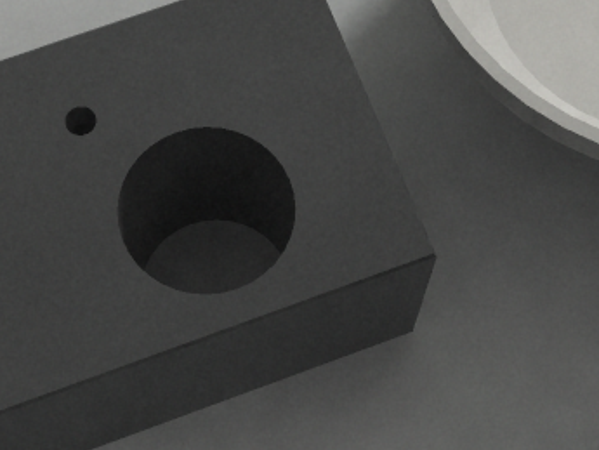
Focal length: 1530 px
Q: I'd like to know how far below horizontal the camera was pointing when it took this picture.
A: 70 degrees
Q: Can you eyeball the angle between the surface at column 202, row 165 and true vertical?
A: 0 degrees
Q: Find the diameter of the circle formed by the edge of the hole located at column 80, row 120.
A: 0.5 centimetres
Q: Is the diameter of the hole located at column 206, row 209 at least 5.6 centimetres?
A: no
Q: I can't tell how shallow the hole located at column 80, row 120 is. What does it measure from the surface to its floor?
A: 0.6 centimetres
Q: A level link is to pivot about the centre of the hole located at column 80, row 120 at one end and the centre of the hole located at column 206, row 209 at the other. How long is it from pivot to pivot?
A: 2.5 centimetres
